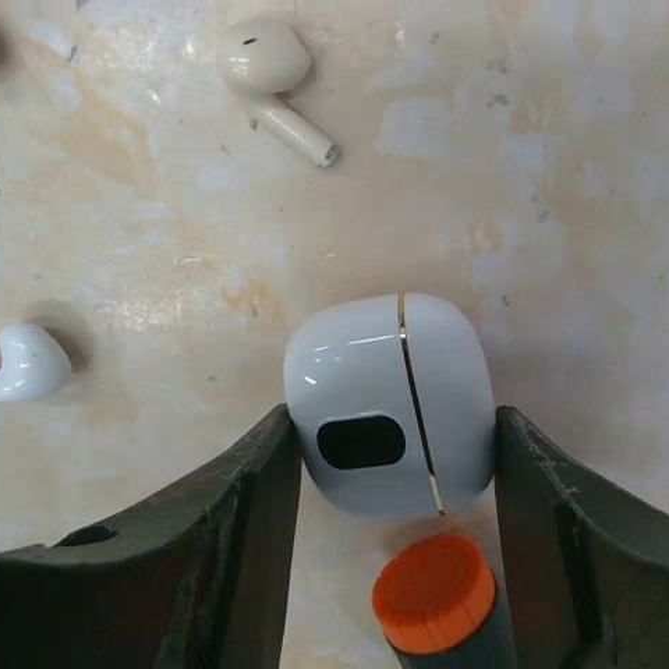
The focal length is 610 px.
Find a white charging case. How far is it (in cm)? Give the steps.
Pixel: (389, 397)
Opposite edges: (369, 298), (413, 515)
Apparent span = sqrt((413 - 369)^2 + (515 - 298)^2) = 221 px
Real span: about 4.8 cm
Depth = focal length * real span / apparent span = 610 * 4.8 / 221 = 13.2 cm
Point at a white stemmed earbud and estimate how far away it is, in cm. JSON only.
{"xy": [32, 375], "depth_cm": 13.9}
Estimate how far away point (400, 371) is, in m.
0.120
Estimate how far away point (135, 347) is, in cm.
15.0
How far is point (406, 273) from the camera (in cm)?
14.6
